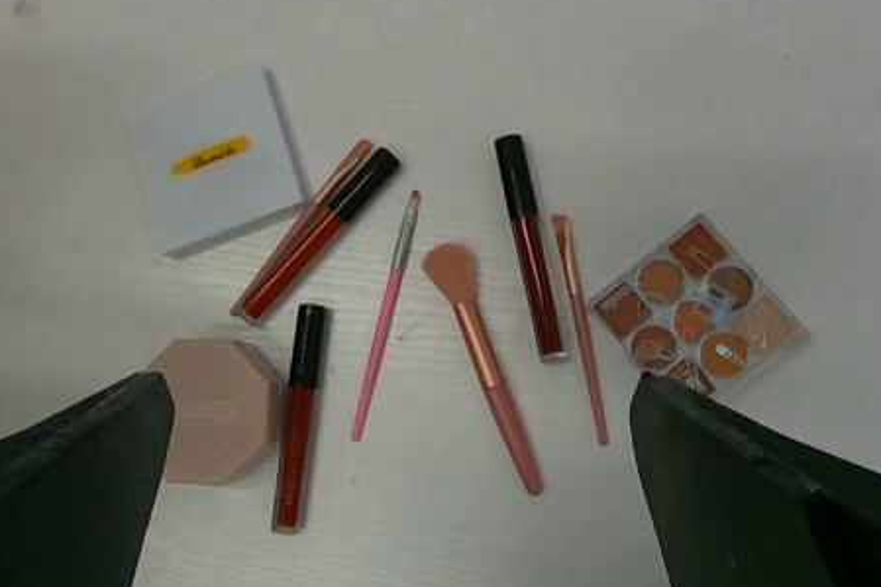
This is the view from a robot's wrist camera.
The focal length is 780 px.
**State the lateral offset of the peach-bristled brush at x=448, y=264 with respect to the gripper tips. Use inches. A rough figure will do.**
right by 1

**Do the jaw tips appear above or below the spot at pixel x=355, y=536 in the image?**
Above.

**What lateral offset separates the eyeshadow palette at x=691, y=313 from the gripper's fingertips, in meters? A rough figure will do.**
right by 0.13

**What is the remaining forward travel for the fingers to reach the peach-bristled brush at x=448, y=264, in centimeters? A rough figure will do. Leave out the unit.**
15

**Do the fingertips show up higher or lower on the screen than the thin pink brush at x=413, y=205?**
Lower.

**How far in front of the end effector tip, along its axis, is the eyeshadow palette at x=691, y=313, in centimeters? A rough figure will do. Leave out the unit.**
13

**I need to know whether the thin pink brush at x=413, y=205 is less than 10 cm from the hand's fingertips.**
No.

